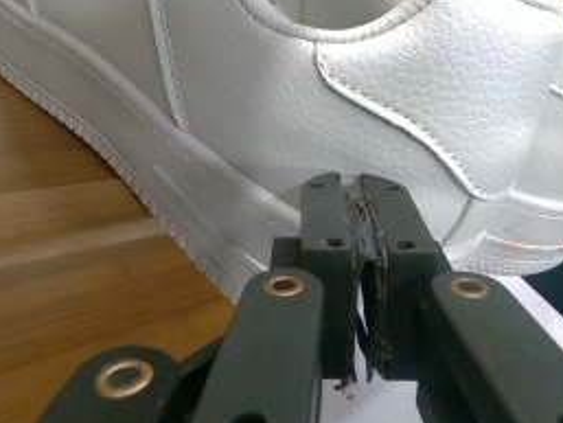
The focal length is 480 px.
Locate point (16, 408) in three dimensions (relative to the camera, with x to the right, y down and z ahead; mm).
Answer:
(-148, 111, 276)

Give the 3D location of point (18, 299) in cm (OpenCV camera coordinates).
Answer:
(-17.1, 5.8, 32.3)

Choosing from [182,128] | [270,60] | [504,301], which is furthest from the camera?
[182,128]

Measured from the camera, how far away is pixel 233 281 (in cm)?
15.9

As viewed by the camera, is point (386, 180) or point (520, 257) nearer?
point (386, 180)

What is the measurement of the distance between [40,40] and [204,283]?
0.787ft

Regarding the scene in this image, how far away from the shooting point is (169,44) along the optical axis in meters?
0.131

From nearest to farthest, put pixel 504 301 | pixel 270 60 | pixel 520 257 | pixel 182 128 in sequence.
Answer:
pixel 504 301, pixel 270 60, pixel 182 128, pixel 520 257

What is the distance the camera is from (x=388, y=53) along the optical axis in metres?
0.105

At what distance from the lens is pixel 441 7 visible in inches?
3.91

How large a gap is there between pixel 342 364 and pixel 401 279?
0.062 ft

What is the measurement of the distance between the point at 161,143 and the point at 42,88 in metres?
0.060

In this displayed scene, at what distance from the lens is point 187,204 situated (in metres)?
0.154

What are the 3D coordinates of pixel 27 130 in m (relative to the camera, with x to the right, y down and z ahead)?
(-0.088, -0.028, 0.173)

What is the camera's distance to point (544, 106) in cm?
12.5

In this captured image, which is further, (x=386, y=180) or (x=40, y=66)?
(x=40, y=66)

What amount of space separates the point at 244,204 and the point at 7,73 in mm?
114

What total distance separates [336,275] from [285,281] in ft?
0.038

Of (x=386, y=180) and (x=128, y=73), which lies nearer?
(x=386, y=180)

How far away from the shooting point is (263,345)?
62 millimetres

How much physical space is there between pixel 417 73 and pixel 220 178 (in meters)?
0.063

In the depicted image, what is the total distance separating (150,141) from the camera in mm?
153

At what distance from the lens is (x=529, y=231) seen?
0.156 m
